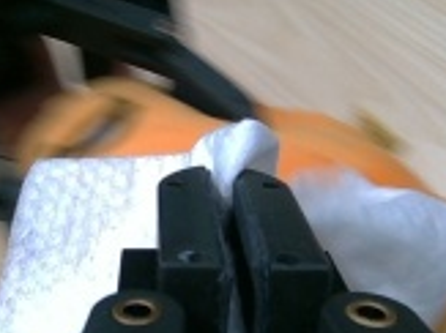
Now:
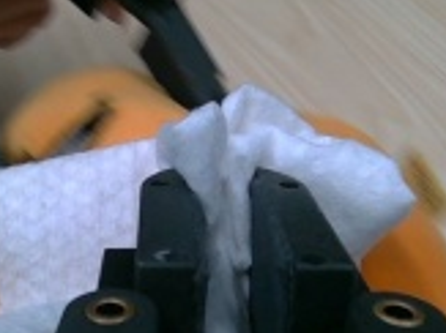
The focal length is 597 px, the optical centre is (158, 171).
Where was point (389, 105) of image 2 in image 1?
[370, 86]
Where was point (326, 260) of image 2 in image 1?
on the gripper
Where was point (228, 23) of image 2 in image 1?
[217, 37]
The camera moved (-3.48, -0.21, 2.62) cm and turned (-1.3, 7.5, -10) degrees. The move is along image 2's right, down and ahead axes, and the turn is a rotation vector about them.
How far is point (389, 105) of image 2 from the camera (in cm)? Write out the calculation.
Same point in image 1: (370, 86)
Lens distortion: small
Without the rotation = (370, 86) rotated by (1.3, -7.5, 10) degrees = (298, 106)
Parallax in x = 298 - 389 = -91 px
Pixels from centre = 298 - 158 = 140 px
Depth = (focal length * move right - pixels from centre * move ahead) / parallax = (597 * (-3.48) - 140 * 2.62) / (-91) = (-2077.56 - 366.8) / (-91) = -2444.36 / (-91) = 26.9 cm
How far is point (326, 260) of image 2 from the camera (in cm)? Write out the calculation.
Same point in image 1: it moves with the camera, so can't triangulate
Depth ≈ 7.2 cm
